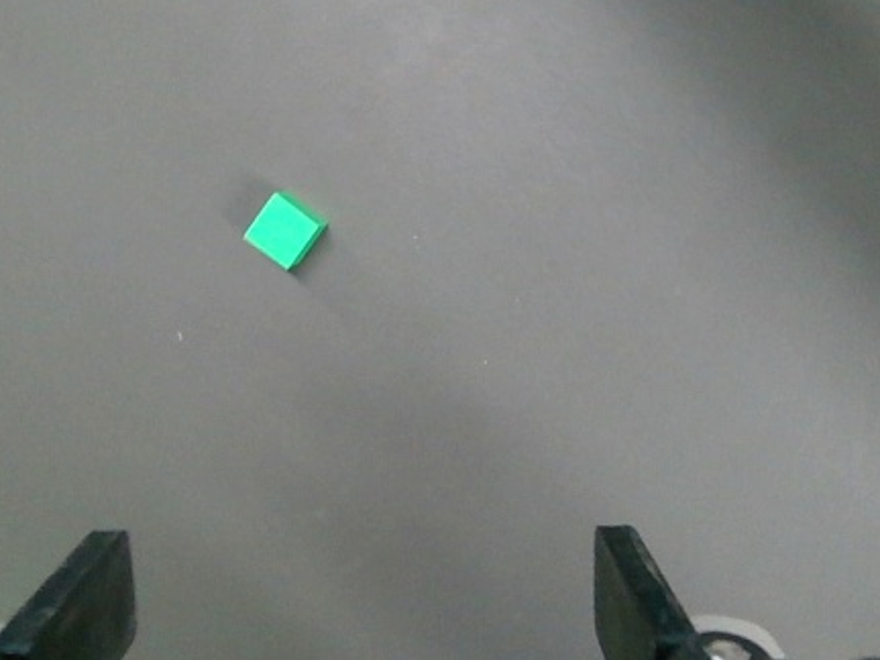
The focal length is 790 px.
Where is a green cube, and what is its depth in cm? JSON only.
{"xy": [284, 231], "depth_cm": 51.8}
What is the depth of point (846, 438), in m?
0.532
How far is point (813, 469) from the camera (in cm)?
53.6
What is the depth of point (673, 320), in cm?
53.0
